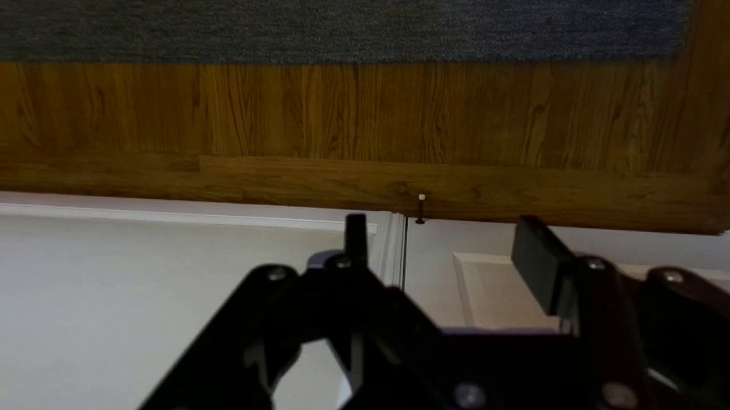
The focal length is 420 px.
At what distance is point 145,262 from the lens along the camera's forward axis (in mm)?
883

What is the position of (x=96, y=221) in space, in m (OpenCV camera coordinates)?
(-0.710, 0.041, 1.099)

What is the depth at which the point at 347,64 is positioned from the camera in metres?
1.052

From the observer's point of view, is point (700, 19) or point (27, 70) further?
point (27, 70)

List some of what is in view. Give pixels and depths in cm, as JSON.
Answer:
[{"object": "small doorstop", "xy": [421, 210], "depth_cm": 114.7}]

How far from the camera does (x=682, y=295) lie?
10.9 centimetres

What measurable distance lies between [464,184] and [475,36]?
37.0 centimetres

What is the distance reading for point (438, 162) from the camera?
1.112 m

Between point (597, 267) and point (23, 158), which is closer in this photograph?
point (597, 267)

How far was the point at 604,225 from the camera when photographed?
3.685ft

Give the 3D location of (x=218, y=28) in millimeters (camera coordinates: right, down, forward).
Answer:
(-373, -446, 1048)

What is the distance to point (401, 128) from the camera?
3.583ft

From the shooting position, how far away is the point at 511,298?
773mm

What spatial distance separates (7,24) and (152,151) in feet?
1.557

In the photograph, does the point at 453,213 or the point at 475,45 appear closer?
the point at 475,45

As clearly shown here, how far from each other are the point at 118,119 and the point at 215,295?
702 millimetres

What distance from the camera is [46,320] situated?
68.8cm

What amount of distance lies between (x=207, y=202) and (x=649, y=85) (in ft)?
3.889
